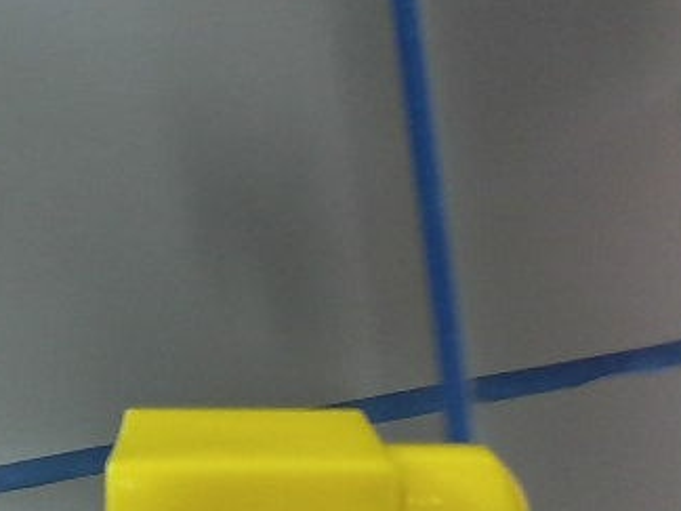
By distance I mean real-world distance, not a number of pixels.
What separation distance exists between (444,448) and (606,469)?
0.842 feet

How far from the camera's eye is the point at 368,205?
376 mm

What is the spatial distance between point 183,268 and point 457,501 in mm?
245

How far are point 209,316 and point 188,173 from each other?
0.054 meters

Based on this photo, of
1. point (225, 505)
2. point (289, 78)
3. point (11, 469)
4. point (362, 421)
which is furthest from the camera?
point (289, 78)

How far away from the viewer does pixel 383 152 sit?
1.239 ft

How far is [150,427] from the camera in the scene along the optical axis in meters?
0.135

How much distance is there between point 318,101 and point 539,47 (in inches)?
3.51

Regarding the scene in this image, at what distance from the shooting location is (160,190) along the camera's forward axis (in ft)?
1.183

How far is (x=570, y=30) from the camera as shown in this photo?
0.394 m

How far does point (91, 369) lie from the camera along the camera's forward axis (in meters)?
0.353

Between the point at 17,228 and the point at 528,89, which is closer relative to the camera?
the point at 17,228

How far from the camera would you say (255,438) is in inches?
5.19

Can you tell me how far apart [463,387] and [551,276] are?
2.19 inches

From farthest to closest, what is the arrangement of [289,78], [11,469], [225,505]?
[289,78]
[11,469]
[225,505]

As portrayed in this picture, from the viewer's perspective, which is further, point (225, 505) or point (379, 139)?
point (379, 139)

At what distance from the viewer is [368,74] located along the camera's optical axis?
37.8cm

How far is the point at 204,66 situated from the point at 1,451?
161 millimetres

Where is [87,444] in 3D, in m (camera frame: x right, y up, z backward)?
(-0.094, -0.070, -0.352)

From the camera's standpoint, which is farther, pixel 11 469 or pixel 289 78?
pixel 289 78

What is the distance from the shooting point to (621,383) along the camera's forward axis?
376 mm

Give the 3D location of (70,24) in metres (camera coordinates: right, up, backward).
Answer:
(-0.099, 0.085, -0.356)

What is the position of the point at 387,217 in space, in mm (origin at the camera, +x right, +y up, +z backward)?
(18, 14, -377)
